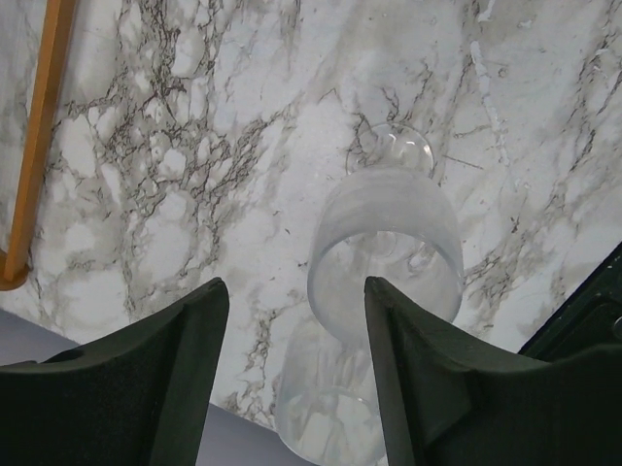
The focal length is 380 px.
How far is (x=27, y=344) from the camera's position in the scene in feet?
1.610

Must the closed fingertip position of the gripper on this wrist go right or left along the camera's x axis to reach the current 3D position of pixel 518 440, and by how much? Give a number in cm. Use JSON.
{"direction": "right", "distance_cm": 3.3}

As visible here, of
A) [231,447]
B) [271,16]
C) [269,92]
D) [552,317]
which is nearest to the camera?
[271,16]

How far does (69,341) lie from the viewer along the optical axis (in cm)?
48.7

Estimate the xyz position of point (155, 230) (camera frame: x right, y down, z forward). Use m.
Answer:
(-0.158, -0.007, 0.375)

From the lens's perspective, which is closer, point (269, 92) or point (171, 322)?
point (171, 322)

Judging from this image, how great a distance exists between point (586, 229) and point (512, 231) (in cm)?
5.3

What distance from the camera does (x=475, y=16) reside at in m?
0.246

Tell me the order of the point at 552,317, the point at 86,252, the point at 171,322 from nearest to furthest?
the point at 171,322, the point at 552,317, the point at 86,252

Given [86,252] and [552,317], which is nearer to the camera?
[552,317]

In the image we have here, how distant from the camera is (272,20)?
0.271 meters

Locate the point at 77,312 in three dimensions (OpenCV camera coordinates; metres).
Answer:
(-0.284, 0.089, 0.452)

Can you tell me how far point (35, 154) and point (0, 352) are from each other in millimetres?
298

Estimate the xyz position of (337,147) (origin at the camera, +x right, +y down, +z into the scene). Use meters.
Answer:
(0.018, -0.072, 0.302)

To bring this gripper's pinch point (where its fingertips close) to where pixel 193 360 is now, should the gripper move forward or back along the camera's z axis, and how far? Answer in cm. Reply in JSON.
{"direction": "back", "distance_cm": 4.5}

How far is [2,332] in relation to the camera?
0.491 metres

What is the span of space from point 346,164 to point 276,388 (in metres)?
0.280

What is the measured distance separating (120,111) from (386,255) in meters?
0.260

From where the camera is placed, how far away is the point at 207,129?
31.8 centimetres

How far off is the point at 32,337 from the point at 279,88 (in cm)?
47.2

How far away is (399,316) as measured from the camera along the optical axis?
3.93 inches

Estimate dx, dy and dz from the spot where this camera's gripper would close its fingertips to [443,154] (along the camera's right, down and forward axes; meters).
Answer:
(0.105, -0.082, 0.139)

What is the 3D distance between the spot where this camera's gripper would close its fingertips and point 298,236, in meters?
0.198

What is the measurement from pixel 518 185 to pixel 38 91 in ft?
1.266

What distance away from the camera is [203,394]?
0.113m

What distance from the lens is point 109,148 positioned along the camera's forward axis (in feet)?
1.128

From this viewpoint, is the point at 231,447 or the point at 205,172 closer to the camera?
the point at 205,172
